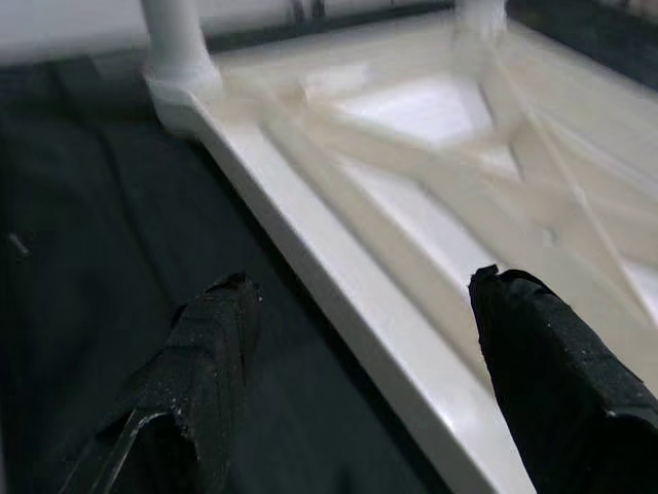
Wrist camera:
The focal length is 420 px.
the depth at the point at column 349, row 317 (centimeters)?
21 centimeters
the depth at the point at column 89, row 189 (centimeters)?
29 centimeters
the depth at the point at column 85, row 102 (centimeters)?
36 centimeters
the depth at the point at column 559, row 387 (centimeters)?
7 centimeters
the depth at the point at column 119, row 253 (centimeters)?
26 centimeters
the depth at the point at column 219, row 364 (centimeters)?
7 centimeters
